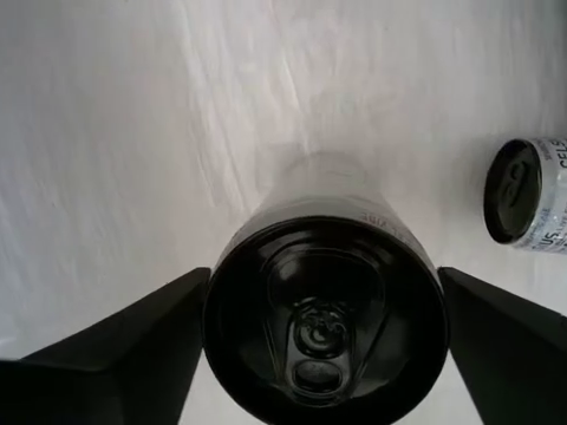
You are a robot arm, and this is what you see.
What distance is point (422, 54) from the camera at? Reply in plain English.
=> The depth at point (422, 54) is 204 mm.
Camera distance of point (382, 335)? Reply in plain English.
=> From the viewpoint of this photo, point (382, 335) is 87 mm away.
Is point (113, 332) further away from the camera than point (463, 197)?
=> No
